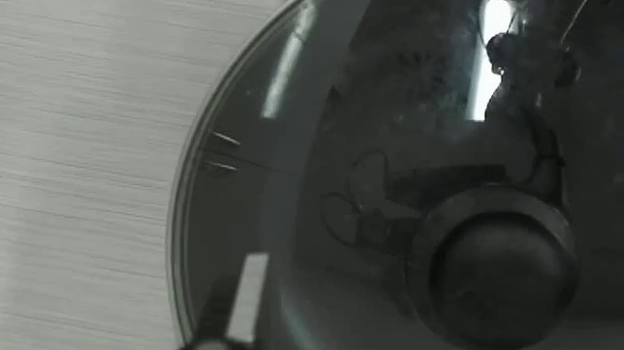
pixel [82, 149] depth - 408 mm
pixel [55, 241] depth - 413 mm
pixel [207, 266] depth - 295 mm
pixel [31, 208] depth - 414 mm
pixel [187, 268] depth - 291 mm
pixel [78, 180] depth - 409 mm
